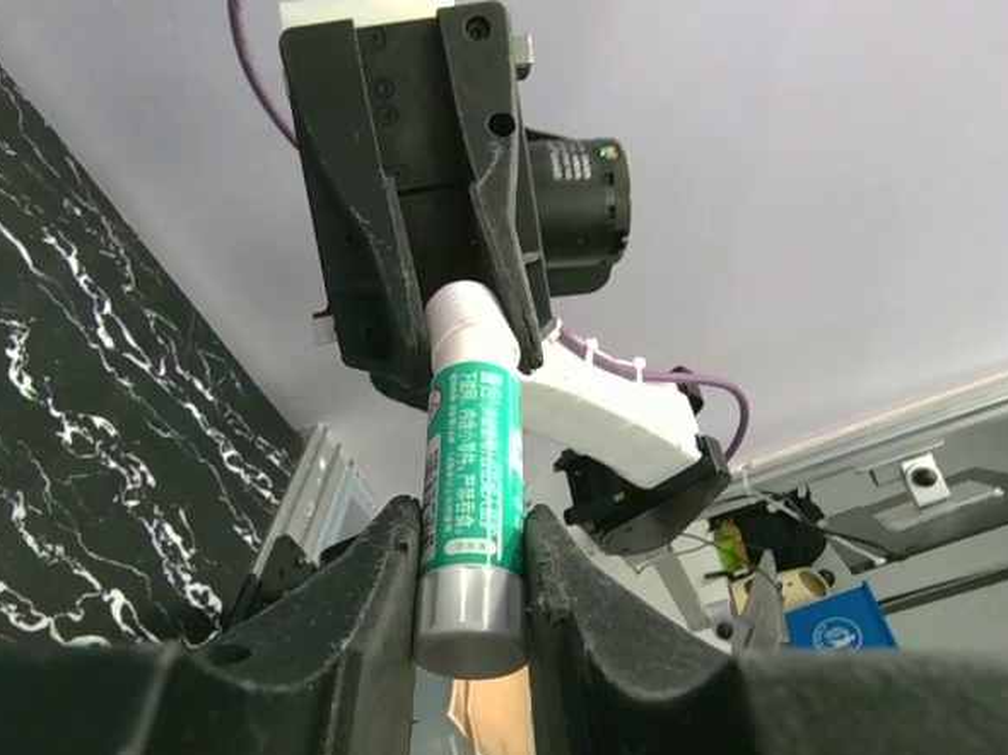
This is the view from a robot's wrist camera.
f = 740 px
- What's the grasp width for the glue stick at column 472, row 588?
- about 1.8 cm
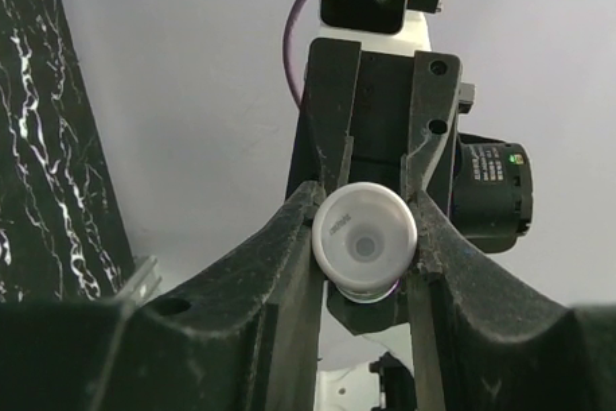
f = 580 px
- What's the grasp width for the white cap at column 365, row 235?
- about 2.1 cm
